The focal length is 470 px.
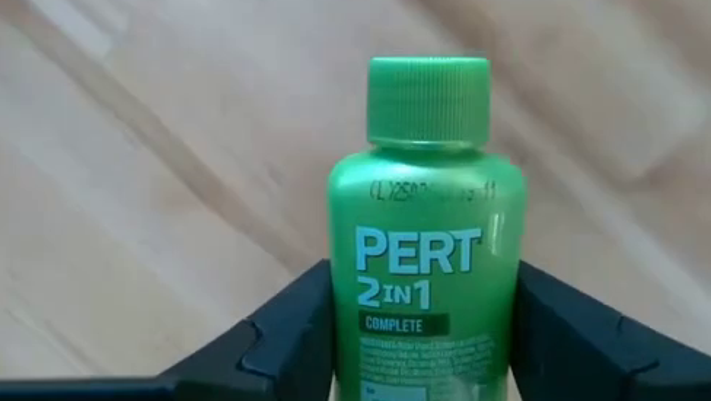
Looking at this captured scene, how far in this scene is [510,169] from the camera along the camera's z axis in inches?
3.29

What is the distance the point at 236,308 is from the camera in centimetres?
17.1

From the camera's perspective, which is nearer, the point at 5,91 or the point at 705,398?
the point at 705,398

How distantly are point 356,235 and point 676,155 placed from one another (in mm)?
126

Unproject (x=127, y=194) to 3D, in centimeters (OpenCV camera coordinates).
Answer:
(-8.1, -0.2, 17.1)

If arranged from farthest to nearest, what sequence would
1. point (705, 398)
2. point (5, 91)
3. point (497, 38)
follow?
point (5, 91), point (497, 38), point (705, 398)

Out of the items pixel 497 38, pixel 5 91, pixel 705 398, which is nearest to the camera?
pixel 705 398

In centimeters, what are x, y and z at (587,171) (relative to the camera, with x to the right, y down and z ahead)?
(7.7, -1.0, 15.1)

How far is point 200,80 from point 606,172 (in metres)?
0.14

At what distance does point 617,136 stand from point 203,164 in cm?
14.0

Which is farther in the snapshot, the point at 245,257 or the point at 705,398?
the point at 245,257

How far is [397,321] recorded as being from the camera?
0.264 feet

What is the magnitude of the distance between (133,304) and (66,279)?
2.7 cm

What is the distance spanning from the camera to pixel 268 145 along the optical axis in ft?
0.53

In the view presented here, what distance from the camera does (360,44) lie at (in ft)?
0.51

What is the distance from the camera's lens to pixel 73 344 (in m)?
0.18

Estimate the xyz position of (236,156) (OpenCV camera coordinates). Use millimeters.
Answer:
(-41, -15, 165)

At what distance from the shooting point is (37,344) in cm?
18.2

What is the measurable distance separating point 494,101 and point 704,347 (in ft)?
0.36

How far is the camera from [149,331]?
0.577ft

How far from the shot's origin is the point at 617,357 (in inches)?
2.35

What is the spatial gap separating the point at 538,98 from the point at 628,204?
0.153ft

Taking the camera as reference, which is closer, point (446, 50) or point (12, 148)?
point (446, 50)
